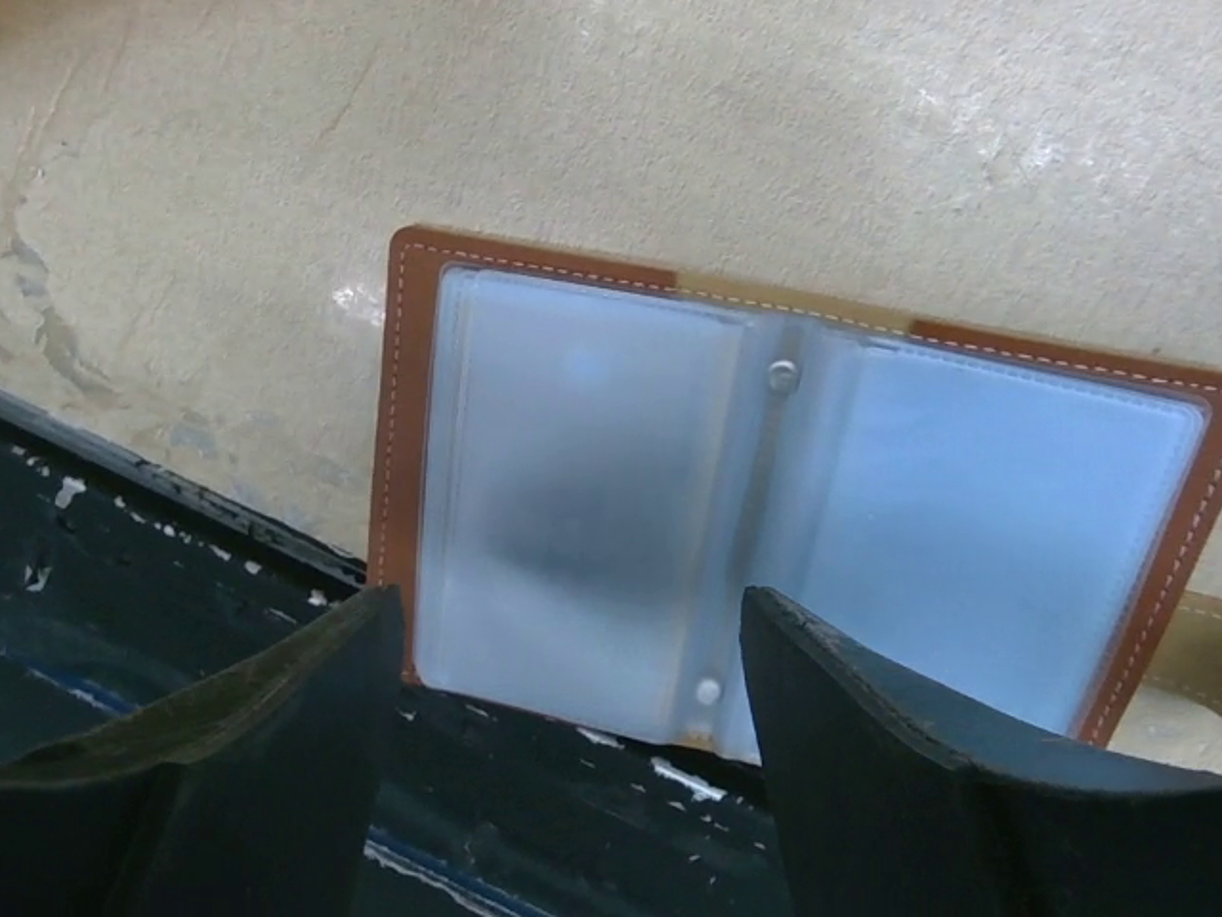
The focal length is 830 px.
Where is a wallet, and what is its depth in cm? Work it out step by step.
Position in the image: (673, 438)
Opposite edges: (377, 453), (1179, 600)
Size in the image = sqrt((1179 - 377)^2 + (600 - 453)^2) = 815 px
True size ≈ 15.8 cm
Depth = focal length * true size / size in the image = 830 * 15.8 / 815 = 16.1 cm
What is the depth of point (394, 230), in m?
0.17
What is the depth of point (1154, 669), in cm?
15.8
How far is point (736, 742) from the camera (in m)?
0.18
